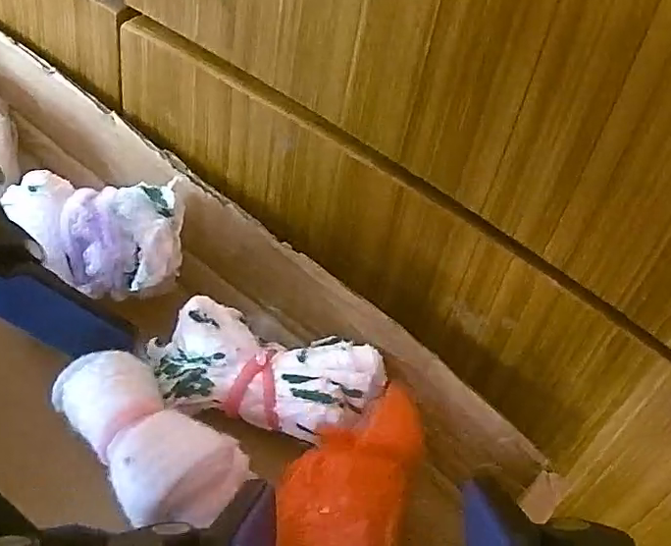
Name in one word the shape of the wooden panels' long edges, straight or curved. Straight
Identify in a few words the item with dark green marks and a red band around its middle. a tied bundle of cloth
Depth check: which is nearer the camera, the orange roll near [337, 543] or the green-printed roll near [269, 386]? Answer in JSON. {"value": "orange roll"}
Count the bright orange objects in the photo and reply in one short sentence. There is one bright orange object.
